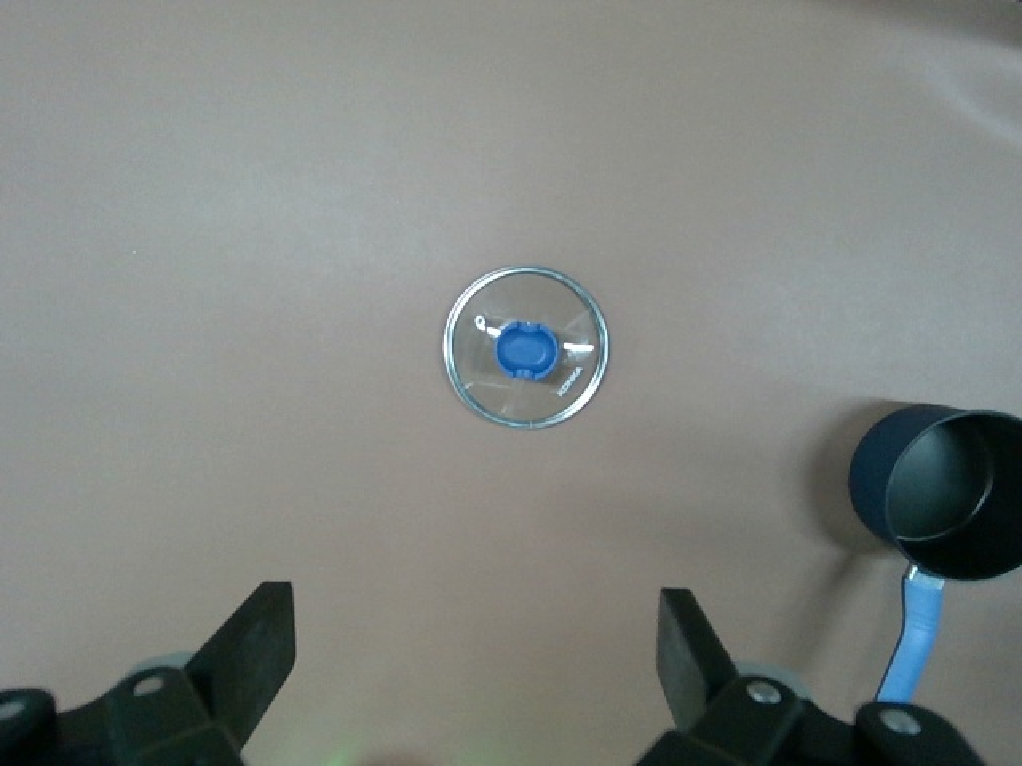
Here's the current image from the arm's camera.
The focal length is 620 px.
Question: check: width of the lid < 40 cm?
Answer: Yes.

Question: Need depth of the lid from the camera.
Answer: 59.8 cm.

